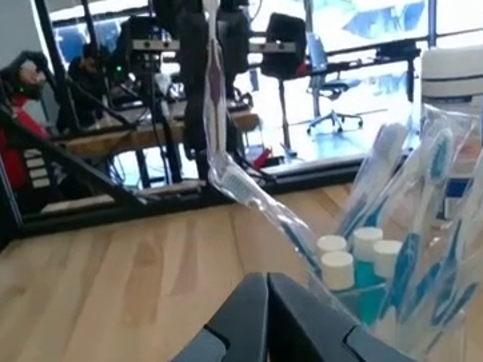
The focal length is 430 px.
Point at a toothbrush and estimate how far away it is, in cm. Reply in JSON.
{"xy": [439, 159], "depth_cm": 24.9}
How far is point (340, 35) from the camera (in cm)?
420.3
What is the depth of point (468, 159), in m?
0.480
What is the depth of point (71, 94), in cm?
187.9
